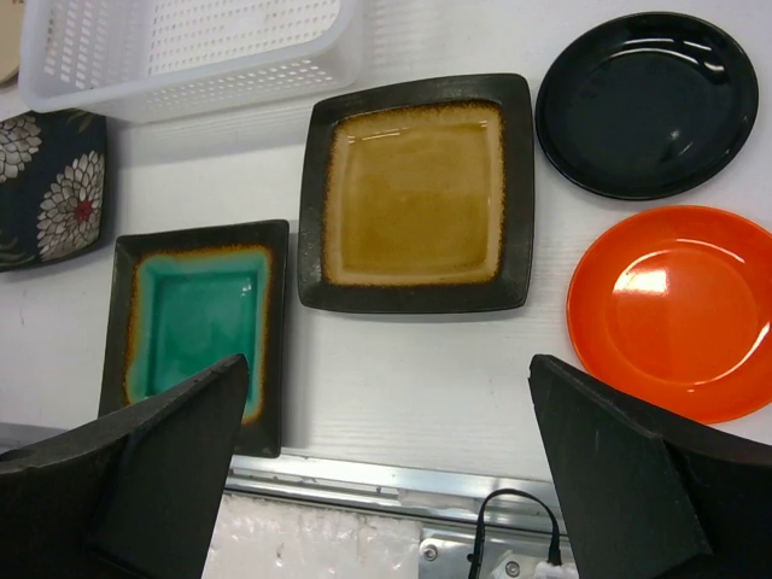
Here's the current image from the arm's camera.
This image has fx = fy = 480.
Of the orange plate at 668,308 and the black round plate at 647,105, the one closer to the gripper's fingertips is the orange plate.
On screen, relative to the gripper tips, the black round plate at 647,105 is higher.
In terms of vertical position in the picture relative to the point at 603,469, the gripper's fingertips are further up.
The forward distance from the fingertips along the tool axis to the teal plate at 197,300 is 221 millimeters.
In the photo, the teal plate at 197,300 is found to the left of the gripper.
